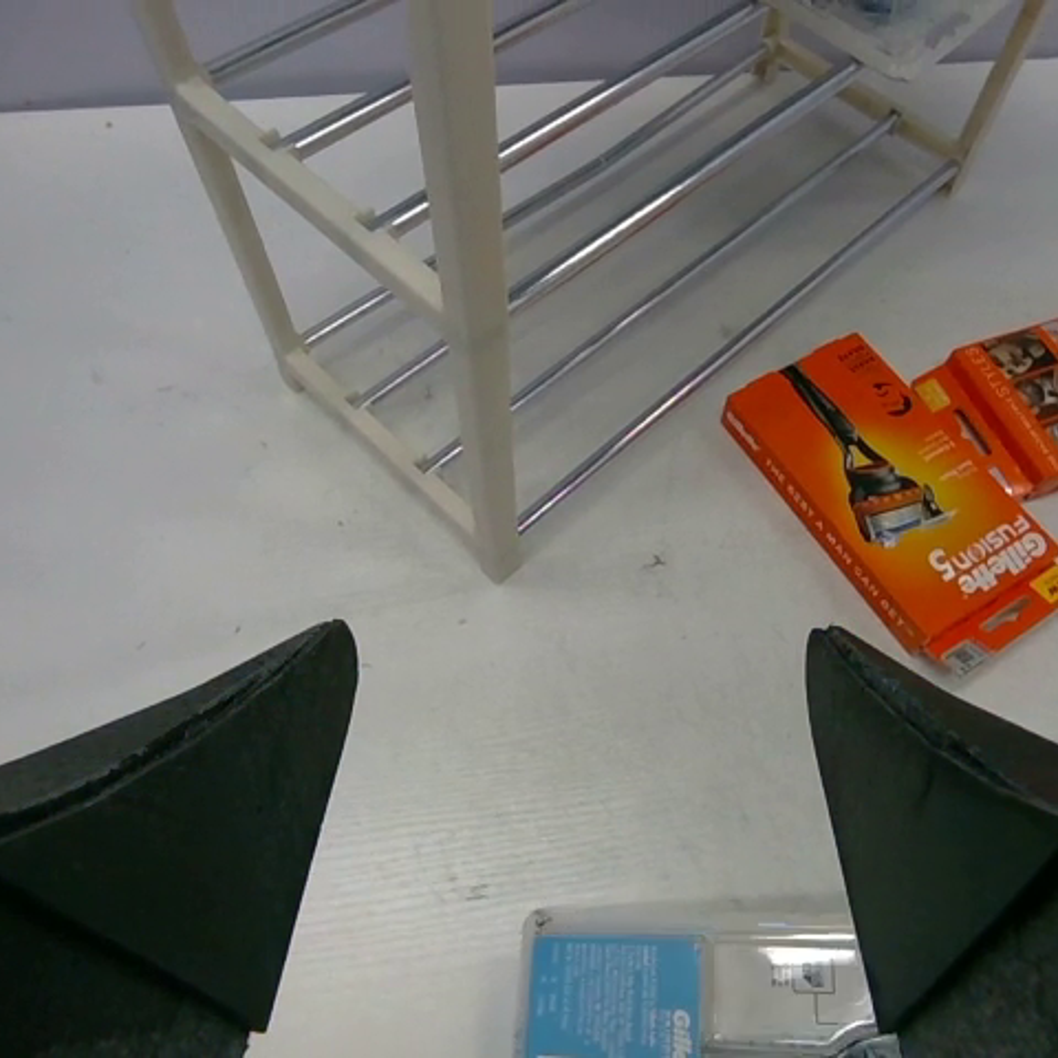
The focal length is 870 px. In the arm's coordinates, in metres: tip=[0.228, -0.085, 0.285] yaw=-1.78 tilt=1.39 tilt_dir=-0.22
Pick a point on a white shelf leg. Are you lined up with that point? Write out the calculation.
White shelf leg: at (452, 54)
Going straight down, the gripper lands at: (562, 871)
Gap right in the image ~ -0.036 m
Gap up in the image ~ 0.136 m
Image right, in the arm's axes = (cos(yaw), sin(yaw)) = (cos(-1.78), sin(-1.78)) = (-0.208, -0.978)
Image up, in the arm's axes = (-sin(yaw), cos(yaw)) = (0.978, -0.208)
Move = gap right * image right + gap up * image up = -0.036 * (-0.208, -0.978) + 0.136 * (0.978, -0.208) = (0.140, 0.007) m
New position = tip + move = (0.228, -0.085) + (0.140, 0.007) = (0.368, -0.078) m
Length of the move = sqrt(0.140**2 + 0.007**2) = 0.140 m
Lined up (within 0.02 m)? 0.140 >= 0.02, so no
